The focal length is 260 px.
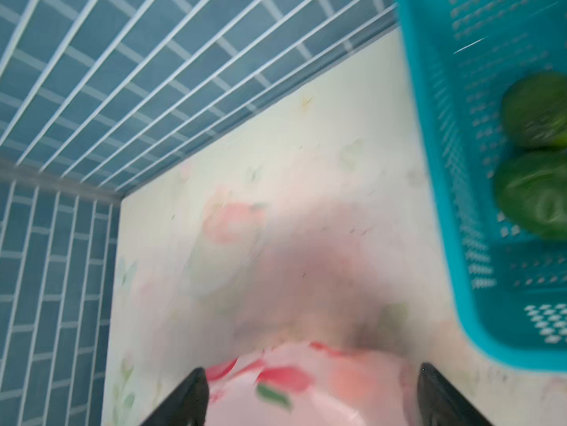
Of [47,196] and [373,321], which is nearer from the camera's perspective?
[373,321]

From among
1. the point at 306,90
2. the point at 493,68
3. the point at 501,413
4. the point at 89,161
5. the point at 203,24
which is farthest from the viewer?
the point at 89,161

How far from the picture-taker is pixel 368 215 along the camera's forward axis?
0.348 meters

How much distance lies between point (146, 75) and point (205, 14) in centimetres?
16.4

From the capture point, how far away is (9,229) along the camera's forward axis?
67.3cm

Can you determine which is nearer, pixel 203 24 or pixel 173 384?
pixel 203 24

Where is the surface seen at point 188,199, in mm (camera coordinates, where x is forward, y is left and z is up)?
(627, 213, 26)

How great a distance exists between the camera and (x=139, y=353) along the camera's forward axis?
0.615 meters

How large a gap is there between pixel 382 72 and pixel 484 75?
0.132 m

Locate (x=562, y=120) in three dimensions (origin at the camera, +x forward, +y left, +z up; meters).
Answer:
(0.198, -0.229, 0.072)

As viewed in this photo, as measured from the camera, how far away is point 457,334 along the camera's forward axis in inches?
10.08

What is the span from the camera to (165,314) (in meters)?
0.585

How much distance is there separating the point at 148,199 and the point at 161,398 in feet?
1.461

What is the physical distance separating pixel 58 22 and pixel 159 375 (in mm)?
579

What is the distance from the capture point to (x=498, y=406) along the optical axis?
0.734 ft

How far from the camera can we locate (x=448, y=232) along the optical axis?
0.195 metres

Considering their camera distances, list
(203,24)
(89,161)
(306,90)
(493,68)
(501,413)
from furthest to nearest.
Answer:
(89,161), (306,90), (203,24), (493,68), (501,413)

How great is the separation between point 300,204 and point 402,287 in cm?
19.3

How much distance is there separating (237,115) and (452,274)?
1.690 ft

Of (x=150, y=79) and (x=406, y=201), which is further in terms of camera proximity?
(x=150, y=79)

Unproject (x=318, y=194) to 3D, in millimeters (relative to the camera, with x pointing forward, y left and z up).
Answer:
(406, -56, 26)

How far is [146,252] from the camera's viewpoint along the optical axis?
688 mm

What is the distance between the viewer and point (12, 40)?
436 mm
